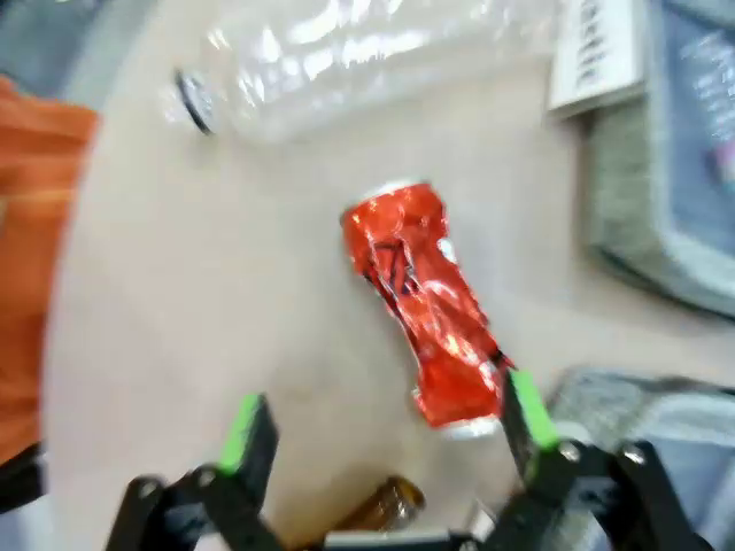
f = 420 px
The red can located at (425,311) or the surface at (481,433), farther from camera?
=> surface at (481,433)
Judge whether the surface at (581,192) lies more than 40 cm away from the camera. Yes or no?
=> No.
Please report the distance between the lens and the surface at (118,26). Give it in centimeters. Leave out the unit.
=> 117.0
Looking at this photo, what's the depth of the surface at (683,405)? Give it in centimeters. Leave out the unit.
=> 14.8
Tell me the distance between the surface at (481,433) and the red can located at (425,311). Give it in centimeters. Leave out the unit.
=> 9.4
